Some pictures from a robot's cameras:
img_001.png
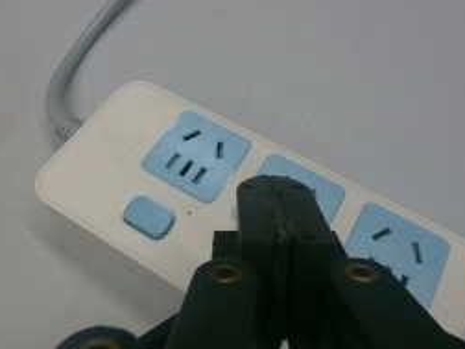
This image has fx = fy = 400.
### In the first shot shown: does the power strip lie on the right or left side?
left

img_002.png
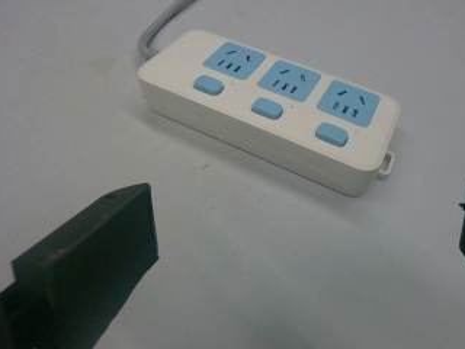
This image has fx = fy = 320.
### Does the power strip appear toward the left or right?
right

